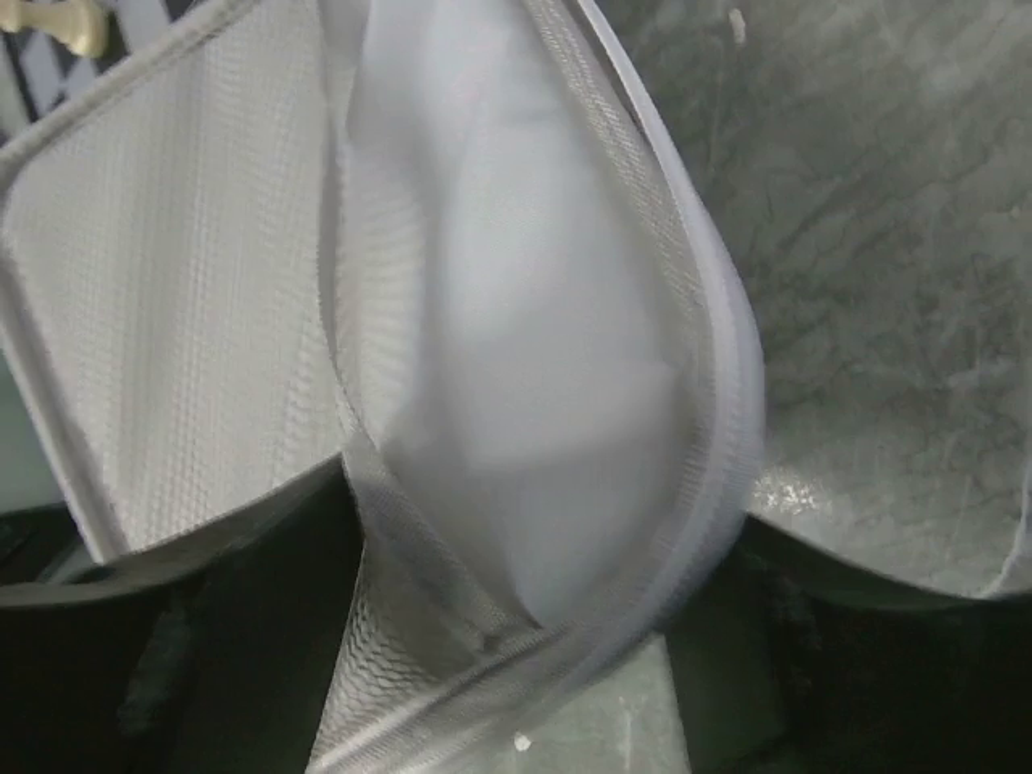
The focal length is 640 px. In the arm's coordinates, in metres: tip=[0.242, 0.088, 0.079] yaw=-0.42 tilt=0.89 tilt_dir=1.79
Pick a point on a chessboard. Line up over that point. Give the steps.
Chessboard: pixel (52, 76)
Going straight down, the gripper lands at: (505, 462)
Offset right in the image ≈ -0.337 m
Offset up in the image ≈ 0.143 m
Image right, in the arm's axes = (cos(yaw), sin(yaw)) = (cos(-0.42), sin(-0.42)) = (0.913, -0.408)
Image up, in the arm's axes = (-sin(yaw), cos(yaw)) = (0.408, 0.913)
Move = offset right × image right + offset up × image up = -0.337 × (0.913, -0.408) + 0.143 × (0.408, 0.913) = (-0.249, 0.268) m
New position = tip + move = (0.242, 0.088) + (-0.249, 0.268) = (-0.007, 0.356) m
Length of the move = √((-0.249)² + 0.268²) = 0.366 m
Lined up before moving (within 0.02 m)? 0.366 ≥ 0.02, so no
